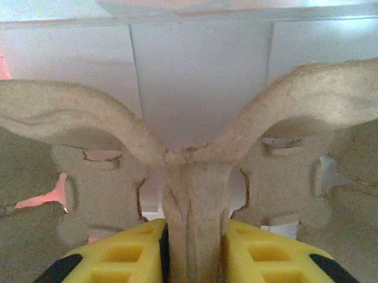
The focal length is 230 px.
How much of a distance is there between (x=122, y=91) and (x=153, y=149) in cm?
7.1

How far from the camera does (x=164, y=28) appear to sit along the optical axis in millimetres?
105

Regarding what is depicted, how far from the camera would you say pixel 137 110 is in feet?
0.416

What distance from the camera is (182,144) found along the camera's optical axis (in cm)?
13.4

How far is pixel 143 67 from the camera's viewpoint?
11.5cm

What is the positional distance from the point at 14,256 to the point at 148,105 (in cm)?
9.0

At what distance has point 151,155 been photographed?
6.3 centimetres

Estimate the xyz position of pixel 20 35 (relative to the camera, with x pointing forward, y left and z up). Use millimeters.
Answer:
(113, 84, 54)

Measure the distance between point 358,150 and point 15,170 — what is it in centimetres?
14.8

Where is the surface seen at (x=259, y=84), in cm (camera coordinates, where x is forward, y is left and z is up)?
(11.3, -3.4, 2.9)

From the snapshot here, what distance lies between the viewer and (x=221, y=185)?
6.2 cm

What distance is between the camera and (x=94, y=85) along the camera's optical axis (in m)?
0.122

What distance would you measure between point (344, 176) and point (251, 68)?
7.2 centimetres

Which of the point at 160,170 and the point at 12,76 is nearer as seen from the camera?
the point at 160,170

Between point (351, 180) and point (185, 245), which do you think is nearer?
point (185, 245)

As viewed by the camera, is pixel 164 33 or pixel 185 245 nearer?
pixel 185 245

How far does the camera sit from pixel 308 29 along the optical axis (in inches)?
3.93
